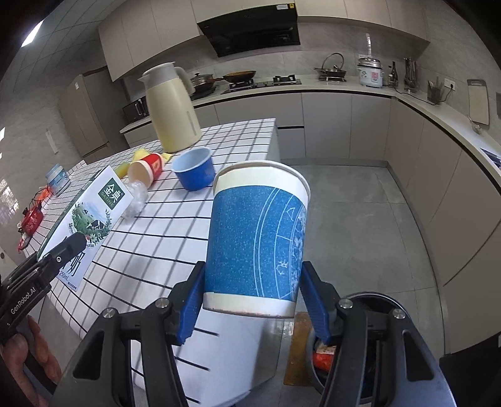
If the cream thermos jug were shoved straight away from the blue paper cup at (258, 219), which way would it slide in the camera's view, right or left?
left

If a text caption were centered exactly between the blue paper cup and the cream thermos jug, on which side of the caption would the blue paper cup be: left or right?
right

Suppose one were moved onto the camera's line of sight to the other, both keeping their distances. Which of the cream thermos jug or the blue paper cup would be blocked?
the cream thermos jug

